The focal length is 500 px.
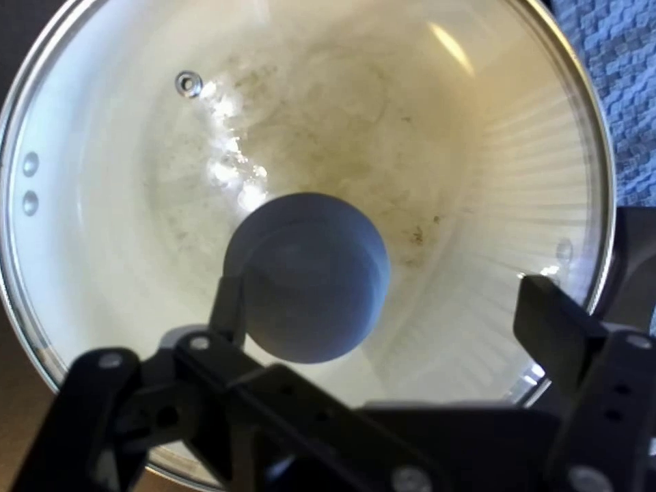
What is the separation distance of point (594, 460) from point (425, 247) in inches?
7.96

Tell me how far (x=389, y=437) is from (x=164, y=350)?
60 mm

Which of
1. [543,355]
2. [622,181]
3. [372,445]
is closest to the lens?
[372,445]

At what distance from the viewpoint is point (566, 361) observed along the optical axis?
5.46 inches

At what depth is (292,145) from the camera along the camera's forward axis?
26.9 centimetres

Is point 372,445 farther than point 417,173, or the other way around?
point 417,173

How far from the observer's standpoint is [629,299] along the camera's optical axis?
246 mm

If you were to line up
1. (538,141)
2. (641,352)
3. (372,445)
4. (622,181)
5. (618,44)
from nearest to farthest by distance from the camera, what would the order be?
(372,445), (641,352), (538,141), (618,44), (622,181)

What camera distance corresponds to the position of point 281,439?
0.08 meters

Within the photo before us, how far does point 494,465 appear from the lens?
8.5 centimetres

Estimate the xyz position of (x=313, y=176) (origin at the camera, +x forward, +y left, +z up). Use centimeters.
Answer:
(27.5, 0.8, 3.8)

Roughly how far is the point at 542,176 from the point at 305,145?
116 millimetres

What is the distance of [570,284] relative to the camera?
22.2 cm

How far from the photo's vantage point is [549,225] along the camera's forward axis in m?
0.23

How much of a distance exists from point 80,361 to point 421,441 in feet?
0.23

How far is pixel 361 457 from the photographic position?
0.243 ft

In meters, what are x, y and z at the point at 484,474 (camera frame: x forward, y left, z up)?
(0.083, -0.025, -0.037)

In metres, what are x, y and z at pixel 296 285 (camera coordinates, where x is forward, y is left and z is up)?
(0.173, 0.011, -0.014)

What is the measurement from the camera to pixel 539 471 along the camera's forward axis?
8.4 cm

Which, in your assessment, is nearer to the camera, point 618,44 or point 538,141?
point 538,141

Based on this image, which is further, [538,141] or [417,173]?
[417,173]

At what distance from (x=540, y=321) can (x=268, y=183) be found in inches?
6.42
